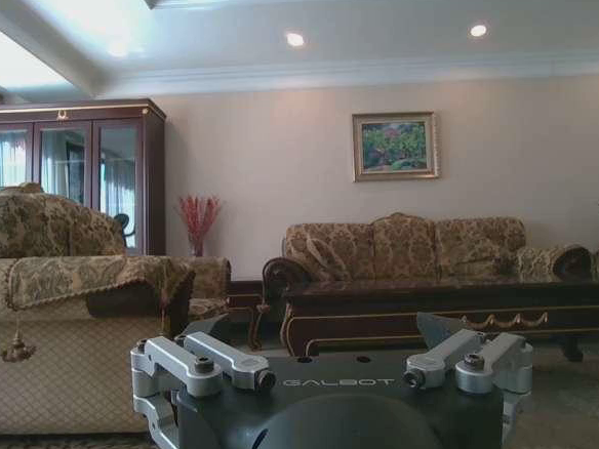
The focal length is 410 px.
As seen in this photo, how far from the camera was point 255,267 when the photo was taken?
11.939 ft

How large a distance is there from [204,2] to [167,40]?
0.62 metres

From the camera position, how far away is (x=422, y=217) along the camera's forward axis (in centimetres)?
363.8

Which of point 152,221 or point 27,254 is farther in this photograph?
point 152,221

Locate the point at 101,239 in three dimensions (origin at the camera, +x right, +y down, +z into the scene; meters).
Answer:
(-0.964, 0.073, 1.966)

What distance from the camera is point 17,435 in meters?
1.48

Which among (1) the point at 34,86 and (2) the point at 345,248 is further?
(1) the point at 34,86

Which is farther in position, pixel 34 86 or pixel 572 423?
pixel 34 86

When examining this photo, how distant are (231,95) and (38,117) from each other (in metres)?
1.64

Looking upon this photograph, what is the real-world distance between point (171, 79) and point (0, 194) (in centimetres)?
266.9

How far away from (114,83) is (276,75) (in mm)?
1543

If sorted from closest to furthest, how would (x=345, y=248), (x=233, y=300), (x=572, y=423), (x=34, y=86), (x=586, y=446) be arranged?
(x=586, y=446)
(x=572, y=423)
(x=233, y=300)
(x=345, y=248)
(x=34, y=86)

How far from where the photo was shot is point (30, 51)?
3.02m

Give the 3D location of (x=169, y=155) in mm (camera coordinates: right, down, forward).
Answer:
(-1208, -643, 3781)

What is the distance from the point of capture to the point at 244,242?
3681mm

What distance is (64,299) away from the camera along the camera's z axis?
4.250ft

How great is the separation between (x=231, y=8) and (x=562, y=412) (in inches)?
121.55

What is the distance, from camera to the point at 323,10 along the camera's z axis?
118.21 inches

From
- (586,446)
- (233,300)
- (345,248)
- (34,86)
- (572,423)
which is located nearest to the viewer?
(586,446)

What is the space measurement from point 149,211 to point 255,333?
1.41 meters

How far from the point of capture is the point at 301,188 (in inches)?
146.04

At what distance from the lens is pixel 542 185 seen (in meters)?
3.62

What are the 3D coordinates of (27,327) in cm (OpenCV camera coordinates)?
(-96.7, 36.7, 143.1)
